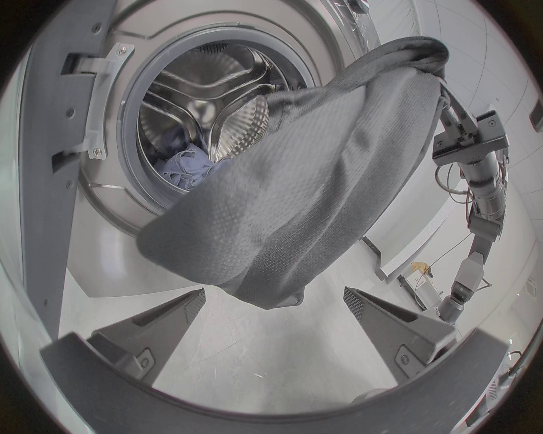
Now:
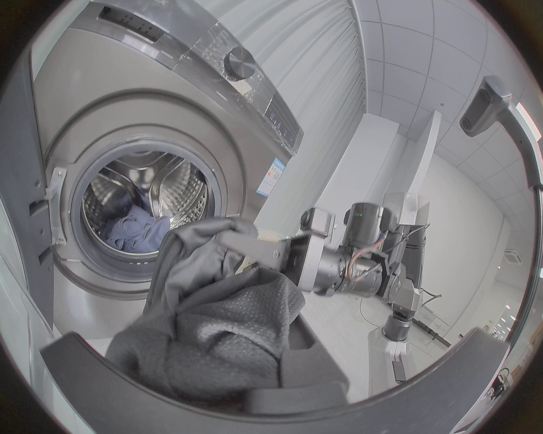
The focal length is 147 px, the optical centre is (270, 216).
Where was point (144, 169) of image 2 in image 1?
[205, 106]
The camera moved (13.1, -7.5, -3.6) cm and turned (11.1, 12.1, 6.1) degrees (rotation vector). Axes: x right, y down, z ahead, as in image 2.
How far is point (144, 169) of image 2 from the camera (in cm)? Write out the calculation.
Same point in image 1: (205, 106)
Lens distortion: too large to triangulate
Depth by eye ~ 37.9 cm
